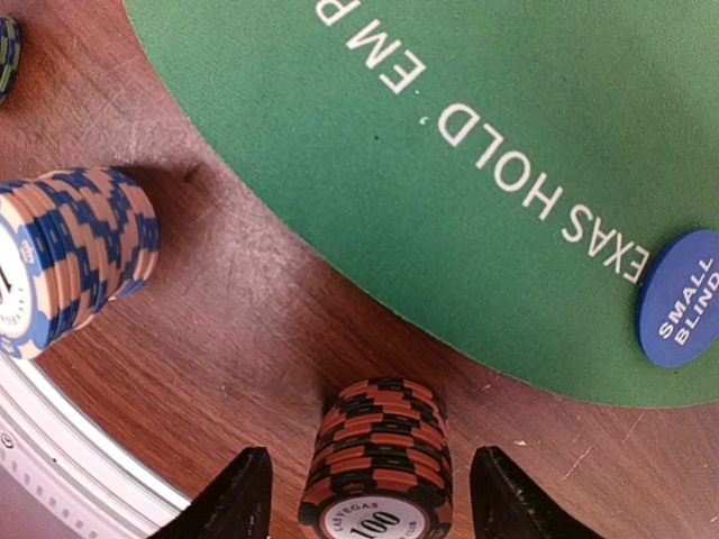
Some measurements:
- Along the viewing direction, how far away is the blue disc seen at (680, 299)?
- 93 mm.
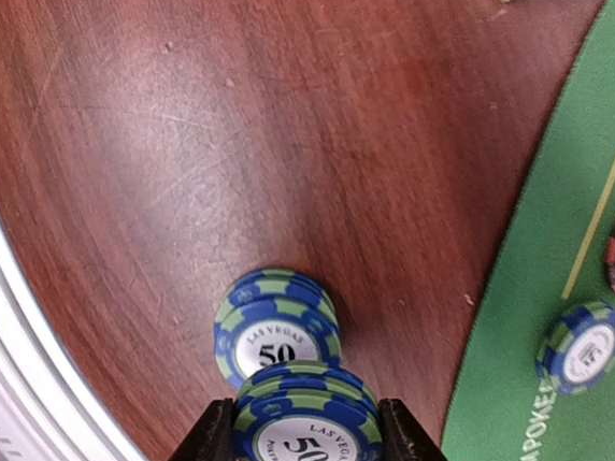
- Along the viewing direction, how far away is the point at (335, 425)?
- 79 mm.
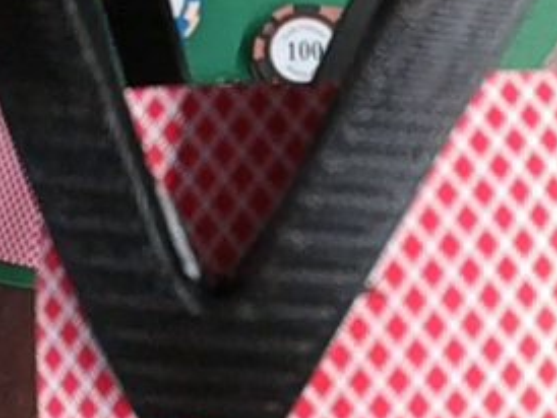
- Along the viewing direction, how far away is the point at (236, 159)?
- 68 mm.
